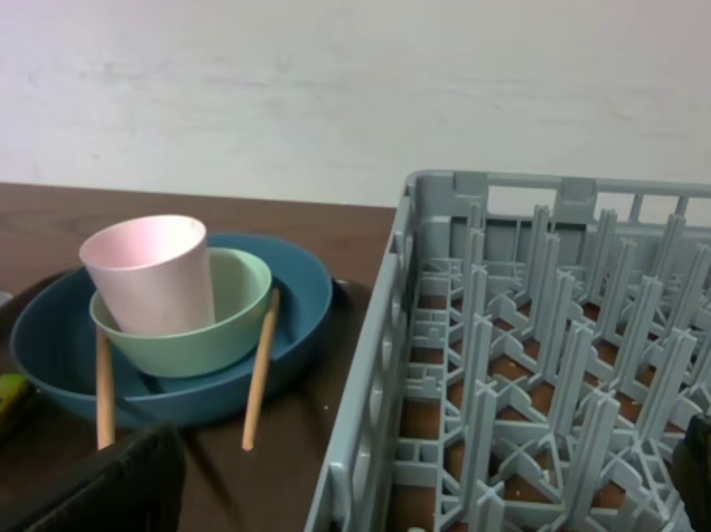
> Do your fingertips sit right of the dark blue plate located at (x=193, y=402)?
Yes
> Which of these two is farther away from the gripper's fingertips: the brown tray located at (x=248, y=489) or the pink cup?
The pink cup
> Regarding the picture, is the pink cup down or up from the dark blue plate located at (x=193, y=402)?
Up
